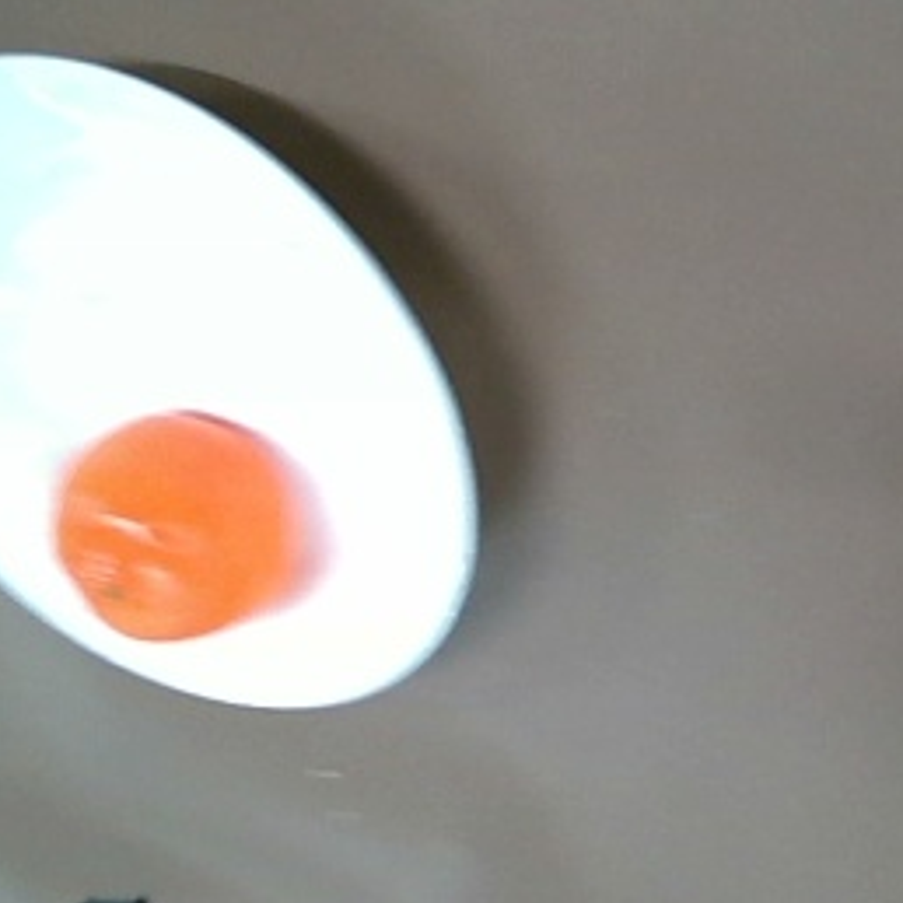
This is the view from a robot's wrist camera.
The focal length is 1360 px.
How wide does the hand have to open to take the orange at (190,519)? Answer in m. 0.074
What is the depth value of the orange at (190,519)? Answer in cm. 40.1
